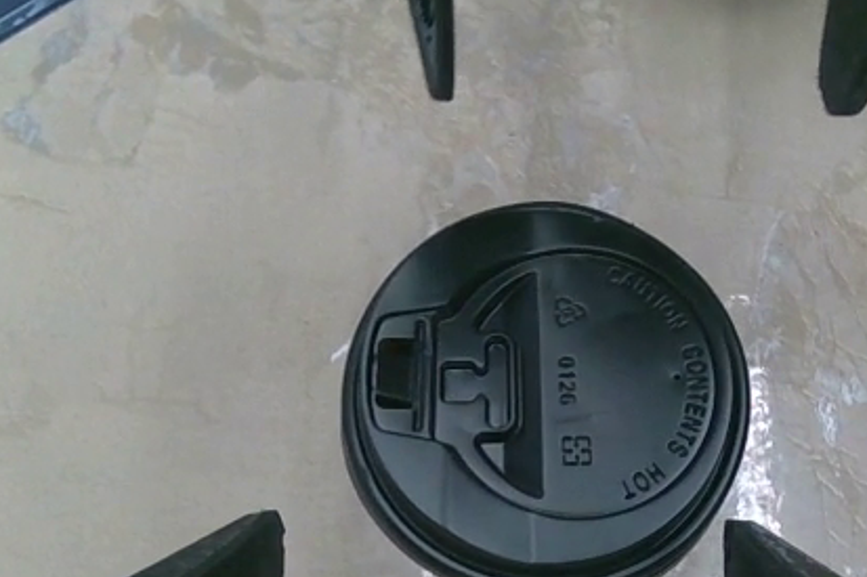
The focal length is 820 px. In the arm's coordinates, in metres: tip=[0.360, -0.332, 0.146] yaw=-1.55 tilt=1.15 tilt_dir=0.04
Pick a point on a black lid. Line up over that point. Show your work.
Black lid: pixel (544, 393)
Going straight down, the gripper lands at: (505, 552)
Offset right in the image ≈ 0.008 m
Offset up in the image ≈ 0.033 m
Image right, in the arm's axes = (cos(yaw), sin(yaw)) = (cos(-1.55), sin(-1.55)) = (0.021, -1.000)
Image up, in the arm's axes = (-sin(yaw), cos(yaw)) = (1.000, 0.021)
Move = offset right × image right + offset up × image up = 0.008 × (0.021, -1.000) + 0.033 × (1.000, 0.021) = (0.033, -0.007) m
New position = tip + move = (0.360, -0.332) + (0.033, -0.007) = (0.393, -0.339) m
Distance to move = √(0.033² + (-0.007)²) = 0.034 m
Lined up to begin with (within 0.02 m)? 0.034 ≥ 0.02, so no
